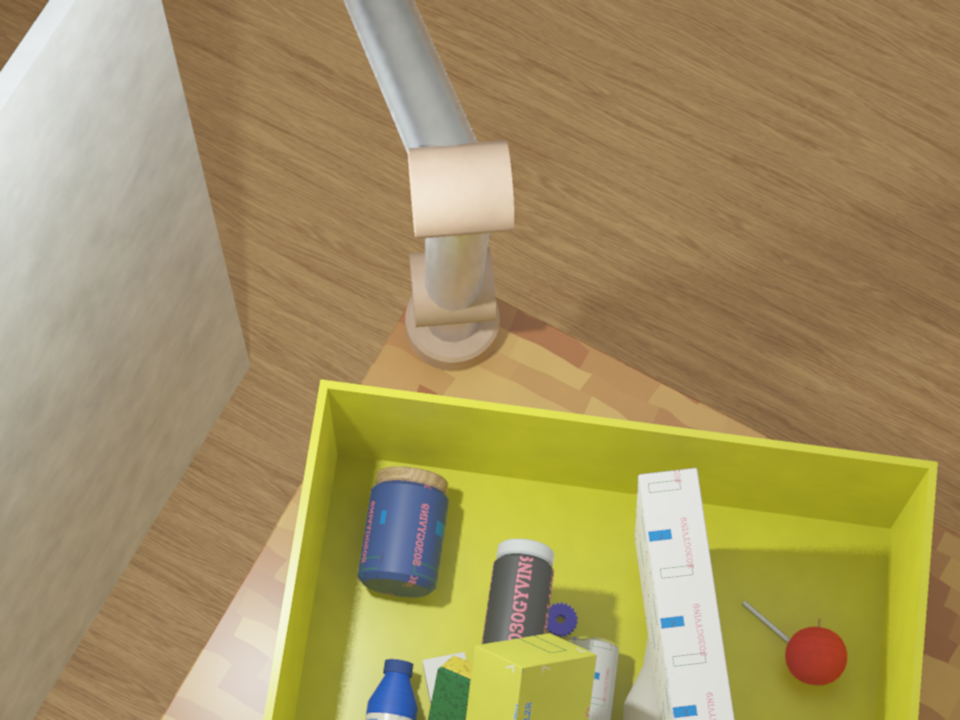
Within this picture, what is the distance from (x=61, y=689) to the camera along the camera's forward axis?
3.232 m

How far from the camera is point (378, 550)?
2413 millimetres

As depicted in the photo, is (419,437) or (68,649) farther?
(68,649)

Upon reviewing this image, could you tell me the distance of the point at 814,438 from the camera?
336.1cm

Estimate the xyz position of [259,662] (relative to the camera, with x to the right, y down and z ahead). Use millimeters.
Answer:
(-226, 310, 2453)

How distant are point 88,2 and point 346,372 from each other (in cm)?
125.3

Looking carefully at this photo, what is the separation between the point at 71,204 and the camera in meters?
2.407

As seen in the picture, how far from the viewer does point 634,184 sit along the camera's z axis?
348.9 centimetres

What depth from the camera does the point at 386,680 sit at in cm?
240.5

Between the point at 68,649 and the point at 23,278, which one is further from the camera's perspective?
the point at 68,649

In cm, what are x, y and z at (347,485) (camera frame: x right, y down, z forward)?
(-13.9, 13.2, 251.4)

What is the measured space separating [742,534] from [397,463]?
36.9 cm

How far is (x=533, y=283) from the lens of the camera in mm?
3435

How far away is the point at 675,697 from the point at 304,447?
1263 millimetres

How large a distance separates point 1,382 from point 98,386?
1.036 ft

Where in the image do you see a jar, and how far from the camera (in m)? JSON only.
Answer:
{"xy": [404, 532], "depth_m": 2.414}

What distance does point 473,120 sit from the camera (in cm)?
352.1

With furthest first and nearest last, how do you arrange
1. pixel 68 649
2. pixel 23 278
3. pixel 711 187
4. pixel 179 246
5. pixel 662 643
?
pixel 711 187, pixel 68 649, pixel 179 246, pixel 23 278, pixel 662 643
